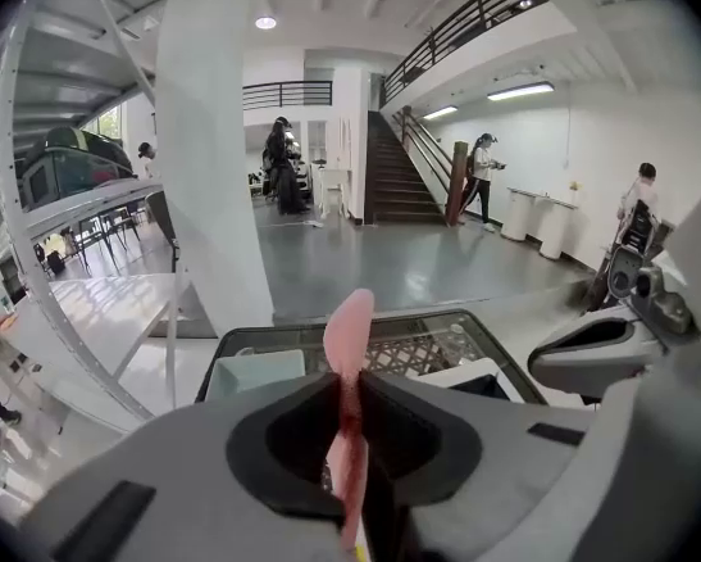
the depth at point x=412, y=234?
about 233 cm
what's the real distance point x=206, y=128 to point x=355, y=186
about 227 cm
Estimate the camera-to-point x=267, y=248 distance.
about 197 cm
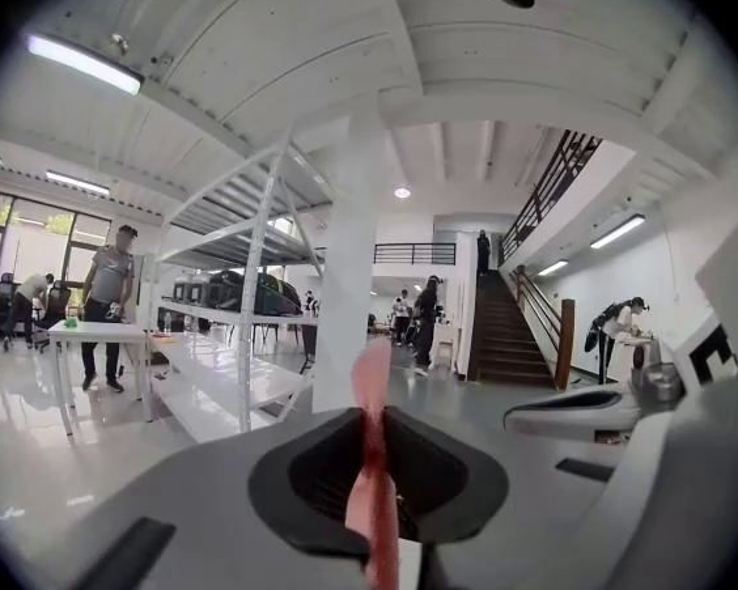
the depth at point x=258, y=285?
about 96 cm
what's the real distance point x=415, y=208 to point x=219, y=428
about 716 cm
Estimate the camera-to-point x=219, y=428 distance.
about 106 cm
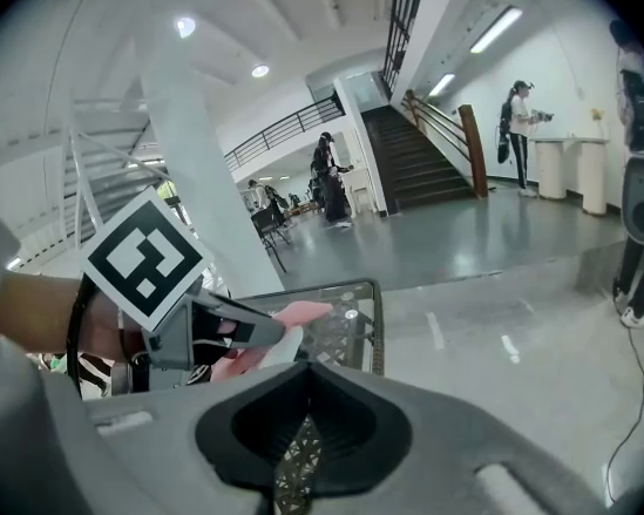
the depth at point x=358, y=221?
about 278 cm
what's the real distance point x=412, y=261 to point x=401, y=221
about 97 cm
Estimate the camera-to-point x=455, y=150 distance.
about 231 cm
